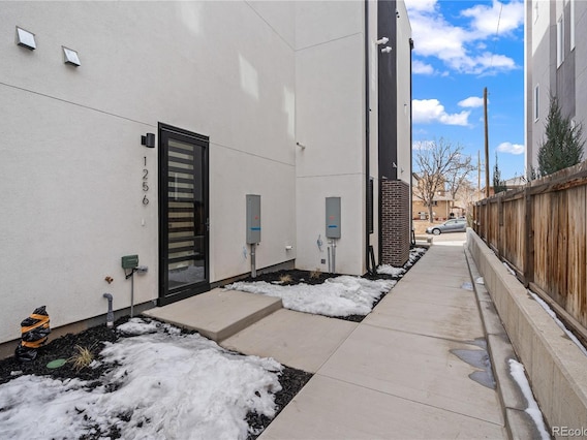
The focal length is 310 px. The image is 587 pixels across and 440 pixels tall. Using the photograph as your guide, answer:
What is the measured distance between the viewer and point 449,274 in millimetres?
7849

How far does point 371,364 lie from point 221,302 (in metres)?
2.58

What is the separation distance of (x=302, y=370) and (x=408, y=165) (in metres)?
13.8

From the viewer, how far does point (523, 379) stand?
257 centimetres

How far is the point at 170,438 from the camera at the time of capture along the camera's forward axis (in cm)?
206

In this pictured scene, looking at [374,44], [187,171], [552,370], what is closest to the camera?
[552,370]

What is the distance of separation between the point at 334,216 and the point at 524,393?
5.54 metres

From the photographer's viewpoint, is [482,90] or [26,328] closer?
[26,328]

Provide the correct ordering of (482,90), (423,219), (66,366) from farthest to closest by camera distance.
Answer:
(423,219) → (482,90) → (66,366)

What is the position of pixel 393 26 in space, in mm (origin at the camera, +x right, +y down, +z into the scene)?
(3290, -6409, 10190)

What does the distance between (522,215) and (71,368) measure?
5222 mm

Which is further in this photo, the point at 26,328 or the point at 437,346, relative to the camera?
the point at 437,346

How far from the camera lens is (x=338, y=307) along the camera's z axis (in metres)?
4.89

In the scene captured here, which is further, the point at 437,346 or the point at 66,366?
the point at 437,346

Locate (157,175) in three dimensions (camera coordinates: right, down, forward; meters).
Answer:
(-2.08, -0.68, 4.63)

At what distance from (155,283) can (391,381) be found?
11.6ft

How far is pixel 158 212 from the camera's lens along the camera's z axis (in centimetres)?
464

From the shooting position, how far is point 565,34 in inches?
479

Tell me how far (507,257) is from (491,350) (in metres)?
2.11

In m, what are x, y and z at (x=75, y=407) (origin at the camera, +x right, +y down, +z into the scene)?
(-1.66, 1.43, 2.30)

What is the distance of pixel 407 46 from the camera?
46.5 ft

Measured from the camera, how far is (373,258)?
8.12m

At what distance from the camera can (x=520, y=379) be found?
8.45 feet
